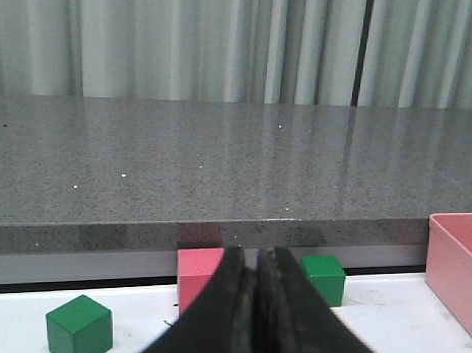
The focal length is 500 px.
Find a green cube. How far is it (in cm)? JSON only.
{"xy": [80, 325], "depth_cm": 51.1}
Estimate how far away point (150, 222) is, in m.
0.63
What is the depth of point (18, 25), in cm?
111.0
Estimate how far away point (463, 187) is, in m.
0.82
